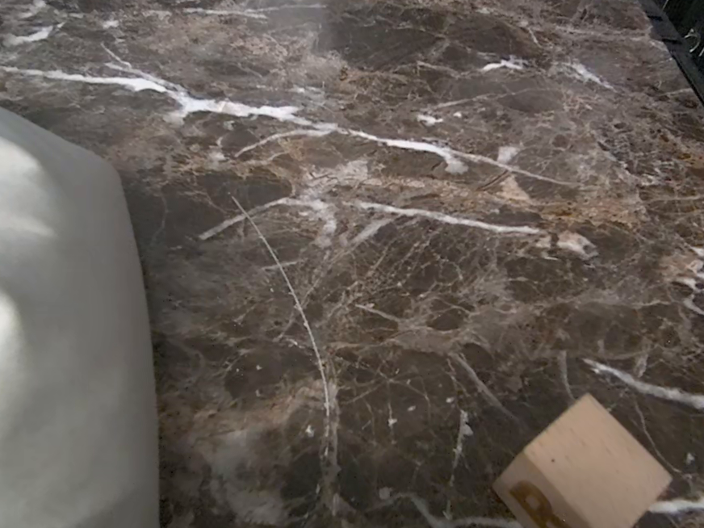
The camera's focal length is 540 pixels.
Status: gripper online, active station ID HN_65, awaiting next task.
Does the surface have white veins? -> Yes, white veins run across the surface.
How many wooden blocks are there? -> There is one wooden block.
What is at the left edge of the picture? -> A smooth, whitish rounded object
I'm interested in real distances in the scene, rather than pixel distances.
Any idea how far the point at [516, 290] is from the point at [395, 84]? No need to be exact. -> 133mm
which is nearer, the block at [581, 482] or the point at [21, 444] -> the point at [21, 444]
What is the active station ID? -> HN_65
